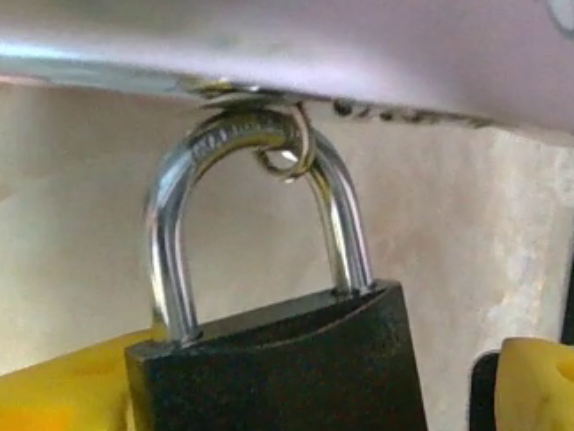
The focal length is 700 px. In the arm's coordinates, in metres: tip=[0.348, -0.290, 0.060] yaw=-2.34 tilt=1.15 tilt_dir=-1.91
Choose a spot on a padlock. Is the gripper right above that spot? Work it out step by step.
Padlock: at (284, 419)
Where the gripper would land: (94, 315)
Offset right in the picture ≈ -0.023 m, after correcting for the viewing angle (in raw pixels, the point is right of the landing spot)
Offset up in the picture ≈ 0.005 m, after correcting for the viewing angle (in raw pixels, the point is below the landing spot)
Picture right, in the arm's axes = (cos(yaw), sin(yaw)) = (cos(-2.34), sin(-2.34)) = (-0.696, -0.718)
Picture up, in the arm's axes = (-sin(yaw), cos(yaw)) = (0.718, -0.696)
Move = offset right × picture right + offset up × picture up = -0.023 × (-0.696, -0.718) + 0.005 × (0.718, -0.696) = (0.020, 0.013) m
Goal = tip + move = (0.348, -0.290) + (0.020, 0.013) = (0.368, -0.277) m
Distance to move = √(0.020² + 0.013²) = 0.024 m
Lined up (within 0.02 m)? 0.024 ≥ 0.02, so no
